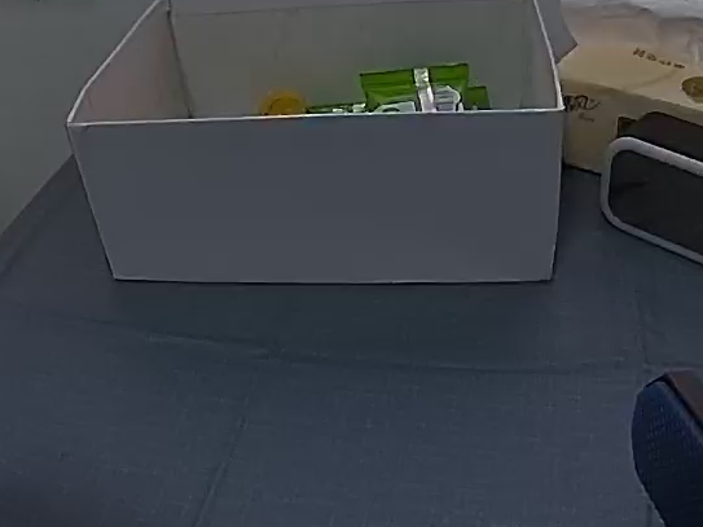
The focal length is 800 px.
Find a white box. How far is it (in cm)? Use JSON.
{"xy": [200, 189], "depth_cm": 46.0}
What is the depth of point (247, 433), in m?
0.397
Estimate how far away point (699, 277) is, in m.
0.444
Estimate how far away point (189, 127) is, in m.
0.437
